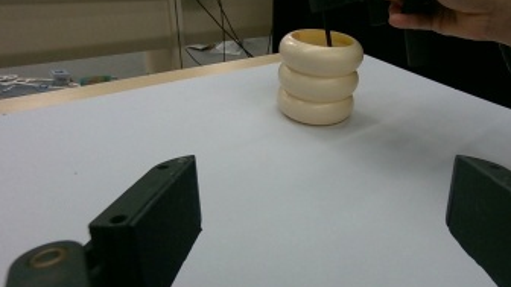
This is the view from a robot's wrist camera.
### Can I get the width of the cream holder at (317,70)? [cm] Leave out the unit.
9.7

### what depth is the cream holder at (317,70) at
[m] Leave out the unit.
0.372

